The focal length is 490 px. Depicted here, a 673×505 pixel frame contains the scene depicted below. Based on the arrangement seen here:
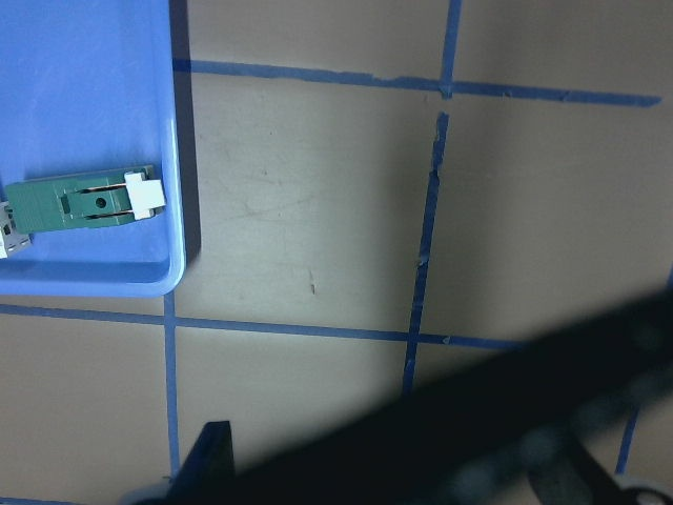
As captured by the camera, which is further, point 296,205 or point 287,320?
point 287,320

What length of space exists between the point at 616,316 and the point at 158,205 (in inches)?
17.38

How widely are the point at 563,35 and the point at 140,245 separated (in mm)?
413

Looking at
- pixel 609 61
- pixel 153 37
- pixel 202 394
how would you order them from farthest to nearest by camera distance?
pixel 202 394 > pixel 609 61 > pixel 153 37

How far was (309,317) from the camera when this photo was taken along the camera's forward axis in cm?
48.0

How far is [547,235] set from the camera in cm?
45.4

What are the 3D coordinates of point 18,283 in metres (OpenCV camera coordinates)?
(-0.291, 0.026, 0.440)

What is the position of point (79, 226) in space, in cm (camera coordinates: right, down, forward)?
(-22.3, -2.4, 41.9)

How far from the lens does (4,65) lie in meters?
0.410

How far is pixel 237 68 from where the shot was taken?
0.412 m

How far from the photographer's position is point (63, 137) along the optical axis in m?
0.428

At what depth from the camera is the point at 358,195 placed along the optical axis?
0.444 metres

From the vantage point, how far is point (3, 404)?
1.679 feet

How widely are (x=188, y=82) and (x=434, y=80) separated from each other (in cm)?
20.9

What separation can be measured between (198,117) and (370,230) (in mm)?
183

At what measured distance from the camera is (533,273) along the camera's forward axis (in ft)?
1.525

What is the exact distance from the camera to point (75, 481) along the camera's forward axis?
0.540 meters

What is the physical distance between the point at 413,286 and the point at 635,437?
0.983ft

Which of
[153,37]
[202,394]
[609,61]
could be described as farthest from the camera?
[202,394]

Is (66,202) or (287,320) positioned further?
(287,320)

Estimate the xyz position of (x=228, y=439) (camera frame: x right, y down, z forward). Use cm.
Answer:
(-2.8, 4.6, 12.2)

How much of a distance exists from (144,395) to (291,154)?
0.294m

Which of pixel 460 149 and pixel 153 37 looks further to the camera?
pixel 460 149
